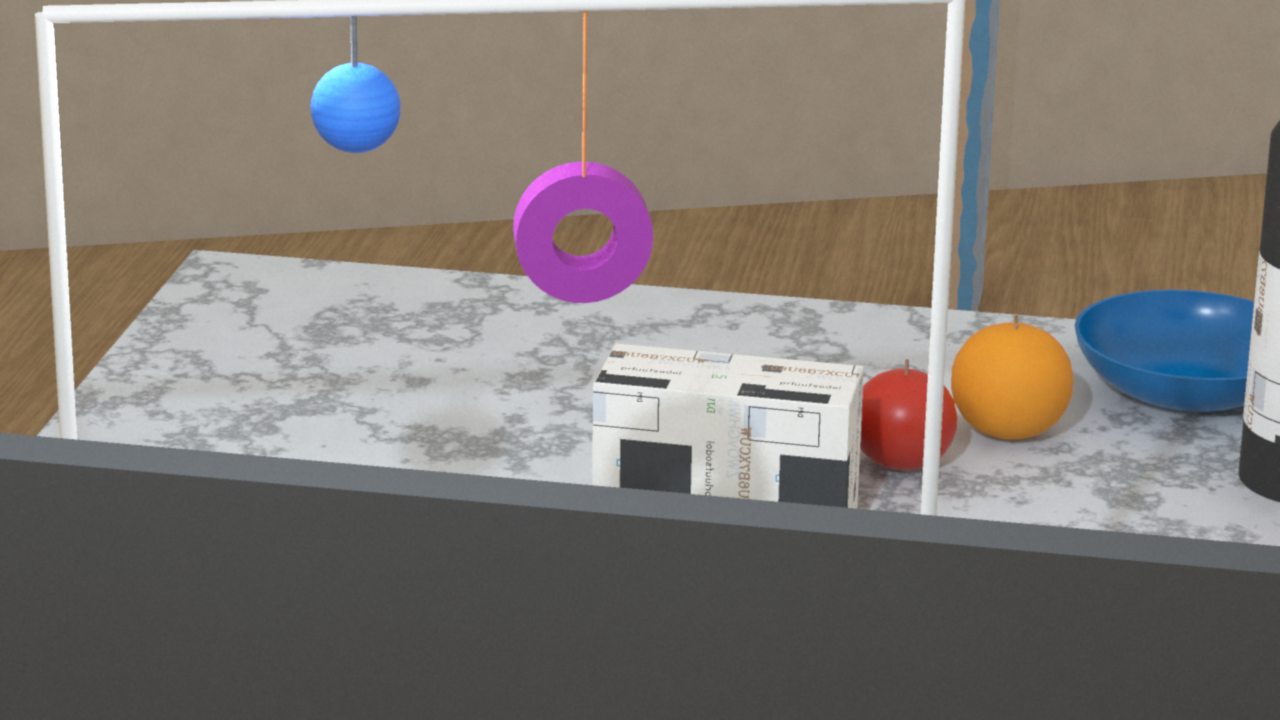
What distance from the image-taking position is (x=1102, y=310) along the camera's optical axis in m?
2.276

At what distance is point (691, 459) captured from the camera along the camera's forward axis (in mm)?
1990

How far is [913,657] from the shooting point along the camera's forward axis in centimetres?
105.8

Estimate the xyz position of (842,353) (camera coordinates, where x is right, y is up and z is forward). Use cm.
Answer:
(14.3, 0.5, 229.3)

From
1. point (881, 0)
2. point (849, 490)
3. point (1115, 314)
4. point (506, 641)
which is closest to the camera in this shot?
point (506, 641)

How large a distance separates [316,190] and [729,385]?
307.8 cm

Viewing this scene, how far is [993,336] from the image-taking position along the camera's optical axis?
2137 mm

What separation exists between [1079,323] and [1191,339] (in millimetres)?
100

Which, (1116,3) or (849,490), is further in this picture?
(1116,3)

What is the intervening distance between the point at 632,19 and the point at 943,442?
297.1cm

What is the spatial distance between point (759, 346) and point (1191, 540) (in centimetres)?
126.3

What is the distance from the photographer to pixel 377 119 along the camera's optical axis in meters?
1.534

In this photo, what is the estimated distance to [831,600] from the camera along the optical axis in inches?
41.54

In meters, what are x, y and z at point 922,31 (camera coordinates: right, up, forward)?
(0.444, 0.516, 5.109)

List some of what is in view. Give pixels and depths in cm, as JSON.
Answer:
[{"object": "bowl", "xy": [1171, 347], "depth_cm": 228.7}, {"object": "box", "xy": [728, 425], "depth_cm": 197.6}]

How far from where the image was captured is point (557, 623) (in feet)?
3.530

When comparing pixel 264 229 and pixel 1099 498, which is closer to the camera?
pixel 1099 498

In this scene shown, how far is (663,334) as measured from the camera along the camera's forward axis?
7.612 ft
